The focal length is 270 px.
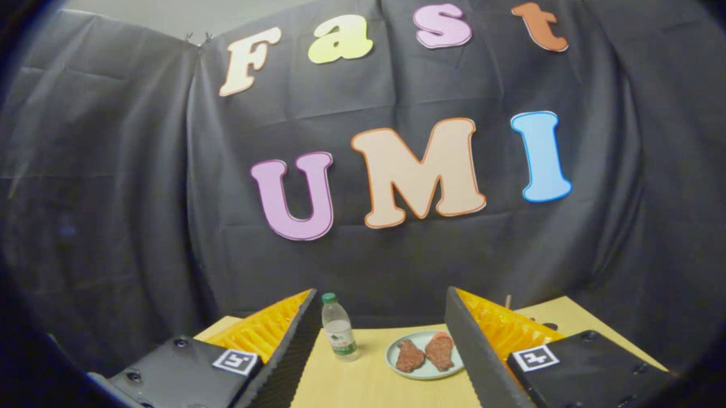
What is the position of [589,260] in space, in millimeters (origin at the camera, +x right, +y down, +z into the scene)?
(744, 235, 636)

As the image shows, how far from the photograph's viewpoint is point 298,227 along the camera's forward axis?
0.844 meters

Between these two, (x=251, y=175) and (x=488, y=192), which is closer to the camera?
(x=488, y=192)

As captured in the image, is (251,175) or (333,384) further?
(251,175)

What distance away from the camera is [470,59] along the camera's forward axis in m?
0.694

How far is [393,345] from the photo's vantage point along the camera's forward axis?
59.8cm

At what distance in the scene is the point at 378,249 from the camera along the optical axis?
31.57 inches

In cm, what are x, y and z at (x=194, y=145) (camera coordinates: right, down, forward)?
(-67.6, -24.9, 88.6)

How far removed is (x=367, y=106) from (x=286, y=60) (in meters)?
0.402

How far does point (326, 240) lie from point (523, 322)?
76.9cm

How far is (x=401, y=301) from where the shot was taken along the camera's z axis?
2.632ft

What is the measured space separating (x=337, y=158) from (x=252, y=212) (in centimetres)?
36.9

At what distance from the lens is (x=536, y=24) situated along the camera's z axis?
2.005ft

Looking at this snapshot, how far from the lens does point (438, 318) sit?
2.568 ft

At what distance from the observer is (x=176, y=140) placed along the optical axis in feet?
2.757

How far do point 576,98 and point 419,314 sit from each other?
39.15 inches

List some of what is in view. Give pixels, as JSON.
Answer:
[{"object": "light wooden table", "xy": [375, 399]}]
